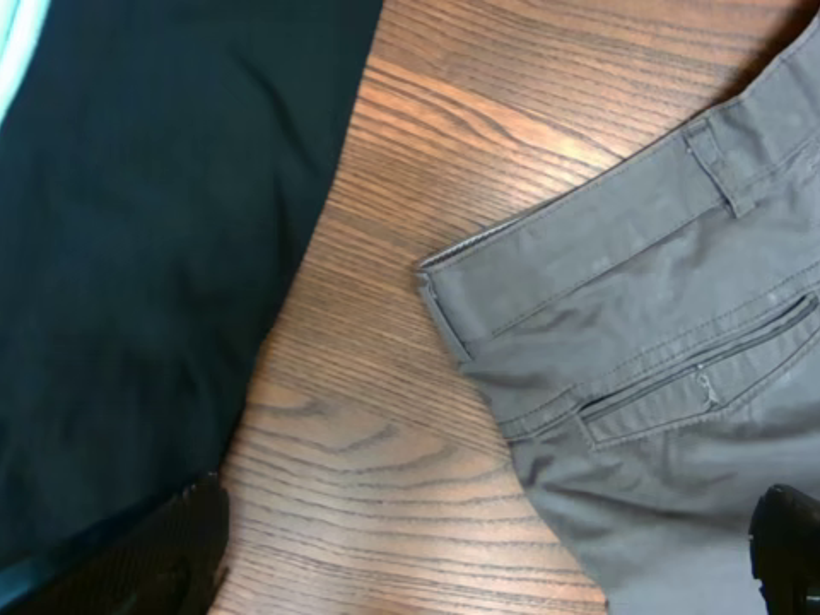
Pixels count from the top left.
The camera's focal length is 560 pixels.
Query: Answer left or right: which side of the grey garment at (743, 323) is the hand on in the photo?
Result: left
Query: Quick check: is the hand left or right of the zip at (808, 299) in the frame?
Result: left
